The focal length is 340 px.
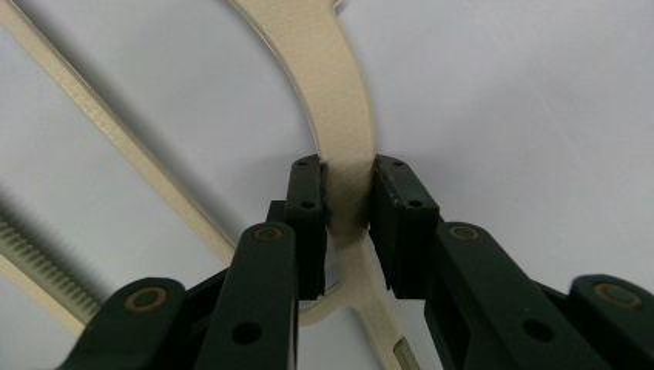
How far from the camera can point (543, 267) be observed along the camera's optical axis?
0.117m

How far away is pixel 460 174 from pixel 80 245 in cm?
12.6

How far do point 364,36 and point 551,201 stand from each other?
81 mm

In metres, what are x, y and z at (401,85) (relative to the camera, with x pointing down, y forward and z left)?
(-0.030, 0.099, -0.022)

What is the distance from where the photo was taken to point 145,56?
0.310 feet

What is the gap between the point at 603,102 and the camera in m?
0.102

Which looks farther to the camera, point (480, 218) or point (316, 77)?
point (480, 218)

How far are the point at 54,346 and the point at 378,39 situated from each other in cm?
15.1

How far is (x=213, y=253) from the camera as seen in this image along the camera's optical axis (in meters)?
0.111

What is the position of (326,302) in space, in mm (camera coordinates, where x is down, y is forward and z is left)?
(37, 104, 0)

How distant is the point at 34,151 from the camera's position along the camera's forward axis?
0.330ft

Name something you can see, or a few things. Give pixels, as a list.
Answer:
- hanger (344, 131)

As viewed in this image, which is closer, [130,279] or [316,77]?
[316,77]

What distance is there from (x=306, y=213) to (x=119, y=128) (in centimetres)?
6.7

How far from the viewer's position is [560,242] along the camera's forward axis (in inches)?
4.51

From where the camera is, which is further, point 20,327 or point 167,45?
point 20,327

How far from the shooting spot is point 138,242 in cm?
10.9

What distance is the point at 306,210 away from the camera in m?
0.072
